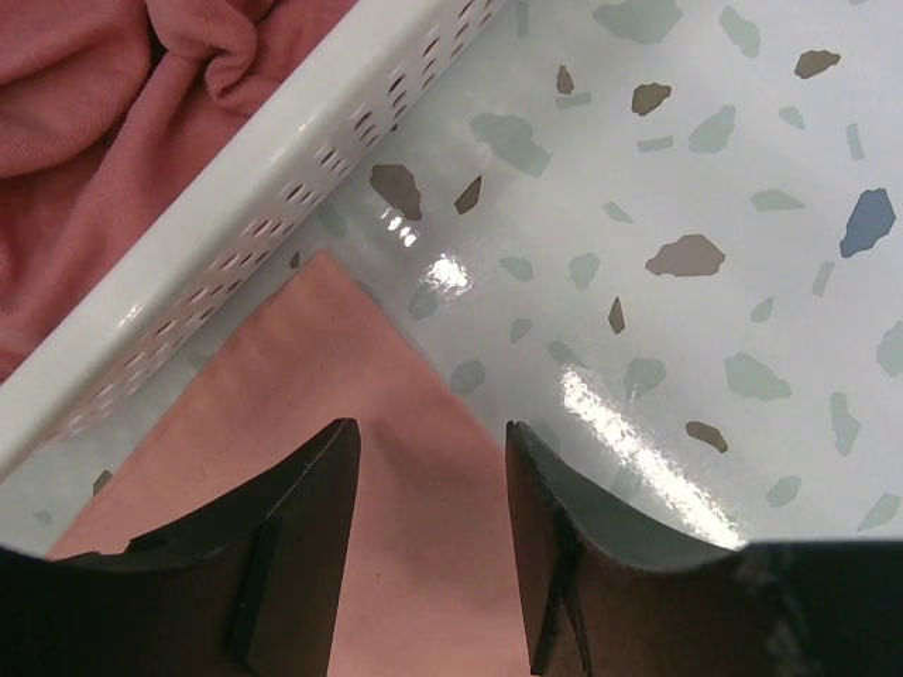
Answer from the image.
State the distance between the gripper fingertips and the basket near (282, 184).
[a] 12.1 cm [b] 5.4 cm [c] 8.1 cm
[c]
